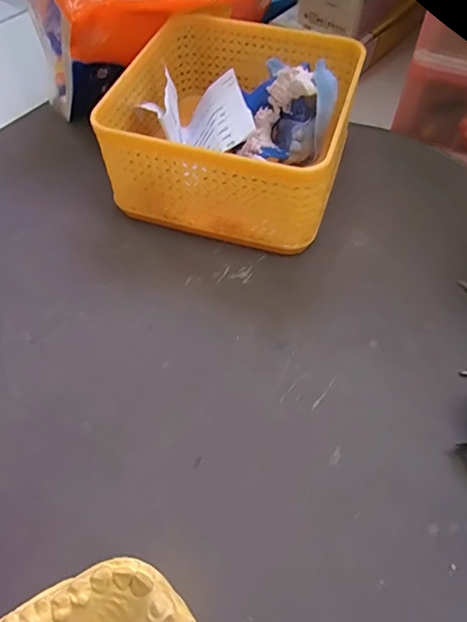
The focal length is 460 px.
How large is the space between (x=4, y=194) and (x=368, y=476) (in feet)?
0.910

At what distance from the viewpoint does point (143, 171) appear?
0.253 m

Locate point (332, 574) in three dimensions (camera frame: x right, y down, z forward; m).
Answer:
(0.039, 0.104, 0.182)

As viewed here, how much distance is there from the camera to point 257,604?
0.179 metres

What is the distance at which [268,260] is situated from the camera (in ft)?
0.885

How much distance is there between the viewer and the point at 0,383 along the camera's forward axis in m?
0.227

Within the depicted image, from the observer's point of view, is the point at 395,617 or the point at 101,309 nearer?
the point at 395,617

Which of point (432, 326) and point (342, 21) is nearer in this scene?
point (432, 326)

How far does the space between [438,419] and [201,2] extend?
291 mm

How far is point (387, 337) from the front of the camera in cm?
24.2

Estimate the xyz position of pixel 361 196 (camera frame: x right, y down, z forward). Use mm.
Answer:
(84, -74, 301)

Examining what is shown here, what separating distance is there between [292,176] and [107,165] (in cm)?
10.9

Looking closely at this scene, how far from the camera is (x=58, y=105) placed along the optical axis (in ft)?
1.116

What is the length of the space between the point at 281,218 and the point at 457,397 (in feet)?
0.413

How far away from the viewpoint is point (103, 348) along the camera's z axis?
0.234 m

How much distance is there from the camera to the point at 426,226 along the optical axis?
0.291 meters

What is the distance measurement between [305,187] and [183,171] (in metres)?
0.065

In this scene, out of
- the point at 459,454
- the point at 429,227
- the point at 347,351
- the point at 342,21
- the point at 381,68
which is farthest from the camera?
the point at 381,68

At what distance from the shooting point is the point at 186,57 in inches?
12.68

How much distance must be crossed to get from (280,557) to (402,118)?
277mm

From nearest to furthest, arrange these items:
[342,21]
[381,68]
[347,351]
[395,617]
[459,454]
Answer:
[395,617] < [459,454] < [347,351] < [342,21] < [381,68]

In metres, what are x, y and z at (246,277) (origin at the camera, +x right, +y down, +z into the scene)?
(0.008, -0.019, 0.264)

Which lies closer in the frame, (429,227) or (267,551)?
(267,551)
